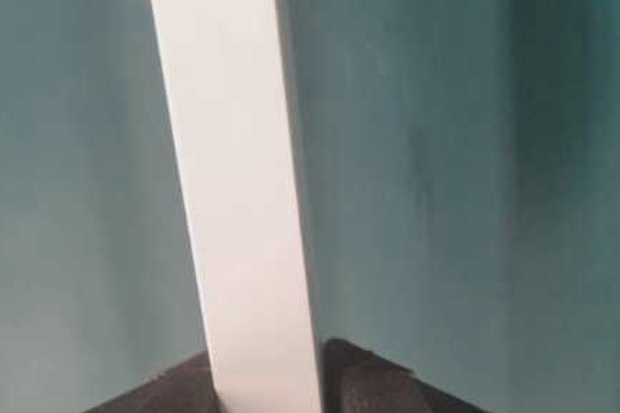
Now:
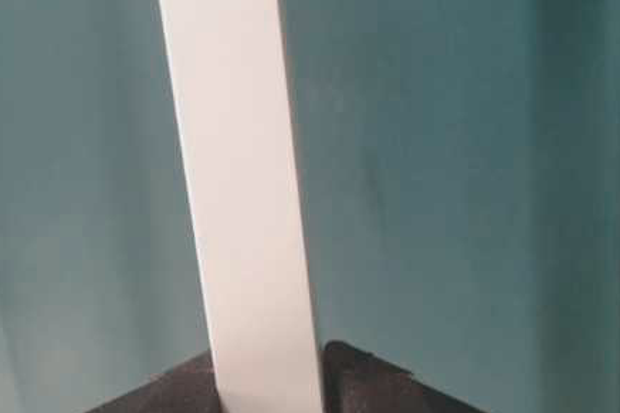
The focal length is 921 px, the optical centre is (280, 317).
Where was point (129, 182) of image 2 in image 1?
[116, 156]
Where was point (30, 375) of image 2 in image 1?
[1, 382]
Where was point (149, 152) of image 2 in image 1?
[141, 120]
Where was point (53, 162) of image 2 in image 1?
[20, 129]
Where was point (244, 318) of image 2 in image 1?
moved
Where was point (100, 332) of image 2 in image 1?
[83, 336]
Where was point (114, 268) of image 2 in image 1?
[99, 261]
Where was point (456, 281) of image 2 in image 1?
[524, 288]
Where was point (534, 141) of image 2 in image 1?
out of view
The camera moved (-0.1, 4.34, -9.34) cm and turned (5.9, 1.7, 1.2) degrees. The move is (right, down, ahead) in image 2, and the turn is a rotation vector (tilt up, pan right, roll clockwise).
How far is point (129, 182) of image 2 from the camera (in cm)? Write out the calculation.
Match in image 1: (116, 156)
Lens distortion: small
Without the rotation = (116, 156) rotated by (-5.9, -1.7, -1.2) degrees = (88, 255)
Parallax in y = 255 - 182 = 73 px
Pixels from centre = 255 - 317 = -62 px
Depth = (focal length × move down - pixels from centre × move ahead) / parallax = (921 × 4.34 - (-62) × (-9.34)) / 73 = (3997.14 - 579.08) / 73 = 3418.06 / 73 = 46.8 cm
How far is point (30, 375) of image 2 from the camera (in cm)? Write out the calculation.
Match in image 1: (1, 382)
Lens distortion: small
Without the rotation = (1, 382) rotated by (-5.9, -1.7, -1.2) degrees = (-31, 486)
Parallax in y = 486 - 375 = 111 px
Pixels from centre = 486 - 317 = 169 px
Depth = (focal length × move down - pixels from centre × move ahead) / parallax = (921 × 4.34 - 169 × (-9.34)) / 111 = (3997.14 - (-1578.46)) / 111 = 5575.6 / 111 = 50.2 cm
